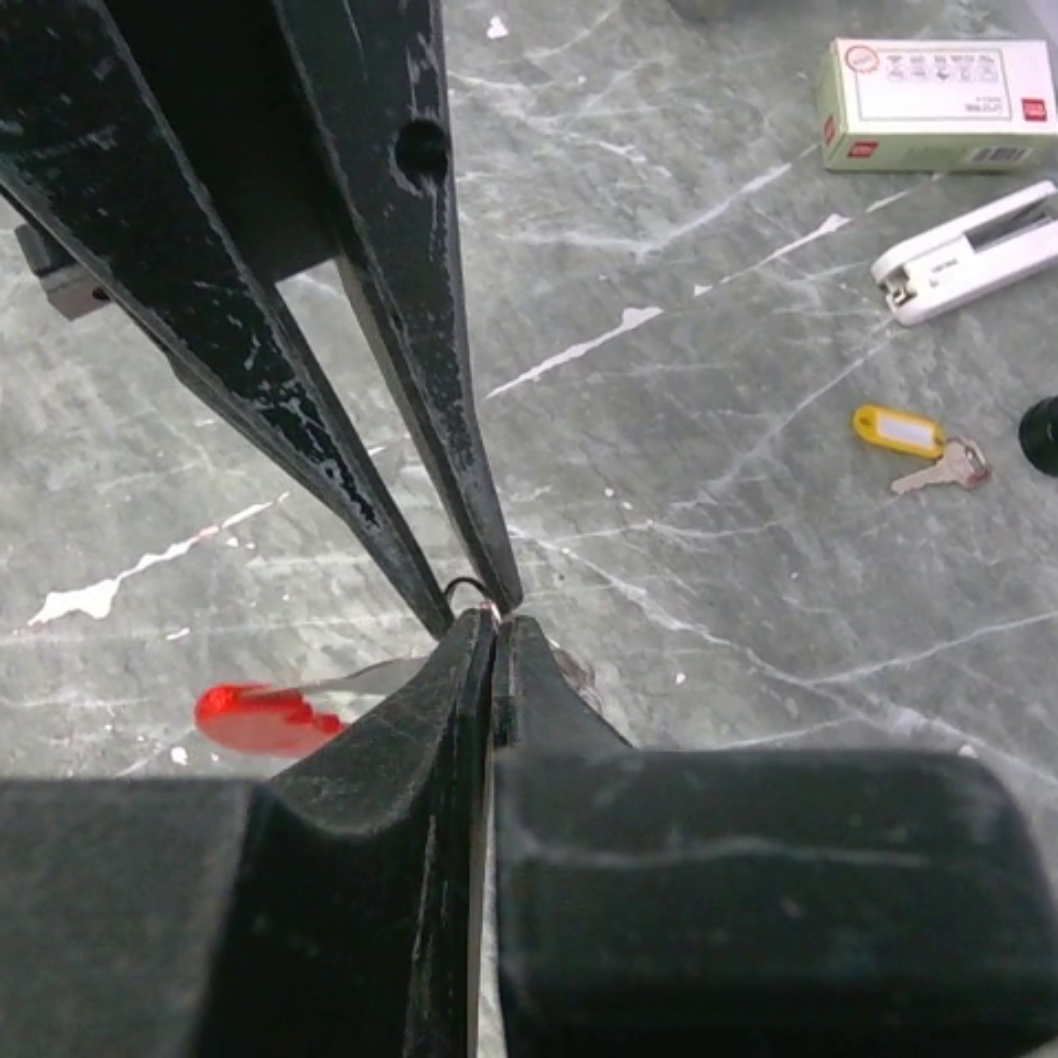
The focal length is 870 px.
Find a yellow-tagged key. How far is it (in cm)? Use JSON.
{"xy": [898, 430], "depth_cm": 42.8}
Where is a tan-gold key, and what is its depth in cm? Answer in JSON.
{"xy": [962, 468], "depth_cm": 43.2}
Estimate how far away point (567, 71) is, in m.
0.459
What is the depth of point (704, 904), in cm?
3.1
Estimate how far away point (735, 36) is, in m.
0.472
